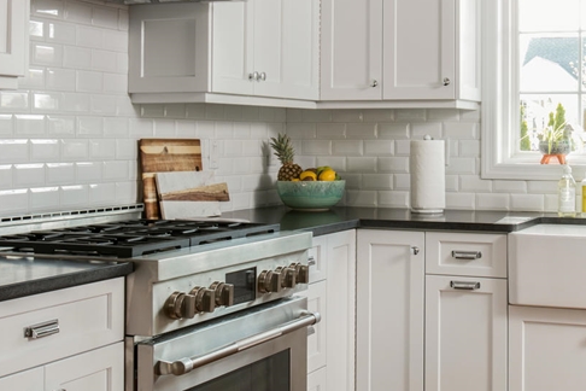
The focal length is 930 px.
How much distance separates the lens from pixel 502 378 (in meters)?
3.44

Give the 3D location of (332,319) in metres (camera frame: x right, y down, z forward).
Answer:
(0.15, 0.46, 3.52)

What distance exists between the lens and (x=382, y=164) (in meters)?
4.27

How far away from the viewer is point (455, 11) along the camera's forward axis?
379 centimetres

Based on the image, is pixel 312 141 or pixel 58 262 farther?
pixel 312 141

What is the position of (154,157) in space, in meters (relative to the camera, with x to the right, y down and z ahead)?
(-0.51, -0.14, 3.50)

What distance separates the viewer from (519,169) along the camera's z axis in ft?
13.1

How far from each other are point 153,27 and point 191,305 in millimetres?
1273

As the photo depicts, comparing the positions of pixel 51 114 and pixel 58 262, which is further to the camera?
pixel 51 114

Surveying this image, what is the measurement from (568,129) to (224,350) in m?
2.10

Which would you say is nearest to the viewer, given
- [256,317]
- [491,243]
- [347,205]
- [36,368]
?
[36,368]

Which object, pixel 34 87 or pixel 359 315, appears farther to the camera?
pixel 359 315

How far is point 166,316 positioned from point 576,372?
1.64 meters

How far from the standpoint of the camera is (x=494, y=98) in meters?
4.05

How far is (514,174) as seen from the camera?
13.2 feet

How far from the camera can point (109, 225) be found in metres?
3.19

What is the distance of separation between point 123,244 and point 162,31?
1.06 m

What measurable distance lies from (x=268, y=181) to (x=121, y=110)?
108 cm

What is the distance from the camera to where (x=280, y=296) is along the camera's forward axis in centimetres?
305

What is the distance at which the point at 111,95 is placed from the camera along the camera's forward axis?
3318 millimetres

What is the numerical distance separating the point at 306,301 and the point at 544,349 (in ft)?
2.94

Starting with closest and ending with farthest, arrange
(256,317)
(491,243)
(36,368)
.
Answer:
1. (36,368)
2. (256,317)
3. (491,243)

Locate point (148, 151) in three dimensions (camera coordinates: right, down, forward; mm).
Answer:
(-526, -164, 3473)
